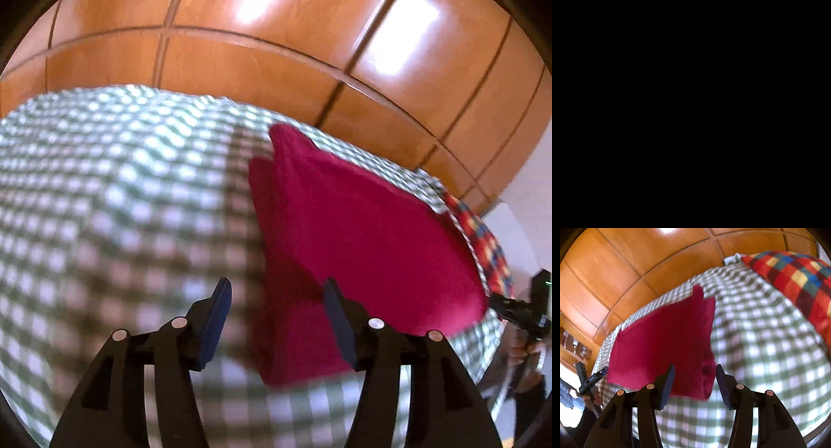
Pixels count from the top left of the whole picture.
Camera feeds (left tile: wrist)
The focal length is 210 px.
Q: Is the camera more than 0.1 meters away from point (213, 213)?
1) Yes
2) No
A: 1
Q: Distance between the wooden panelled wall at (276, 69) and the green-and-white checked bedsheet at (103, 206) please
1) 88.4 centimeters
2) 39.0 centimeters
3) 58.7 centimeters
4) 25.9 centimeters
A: 2
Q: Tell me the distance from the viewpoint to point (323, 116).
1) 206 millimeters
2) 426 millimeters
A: 2
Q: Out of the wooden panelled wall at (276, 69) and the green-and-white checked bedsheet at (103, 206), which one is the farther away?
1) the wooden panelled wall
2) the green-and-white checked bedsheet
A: 1
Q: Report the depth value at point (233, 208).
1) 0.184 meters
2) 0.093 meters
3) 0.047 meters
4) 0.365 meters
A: 1
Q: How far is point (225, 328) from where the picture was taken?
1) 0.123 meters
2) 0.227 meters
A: 1
